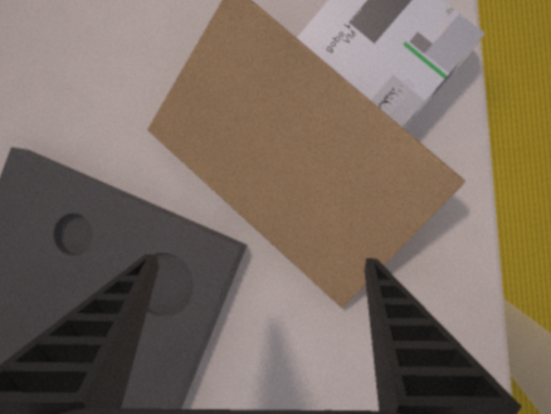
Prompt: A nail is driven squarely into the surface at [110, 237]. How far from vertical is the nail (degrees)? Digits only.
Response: 0

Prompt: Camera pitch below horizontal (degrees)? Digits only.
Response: 78

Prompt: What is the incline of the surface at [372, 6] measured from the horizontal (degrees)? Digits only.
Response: 0

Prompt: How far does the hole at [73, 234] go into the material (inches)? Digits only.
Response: 0.2

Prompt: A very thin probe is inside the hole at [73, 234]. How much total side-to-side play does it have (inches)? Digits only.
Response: 0.8

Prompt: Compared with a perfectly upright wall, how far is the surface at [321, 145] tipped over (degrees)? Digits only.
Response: 72

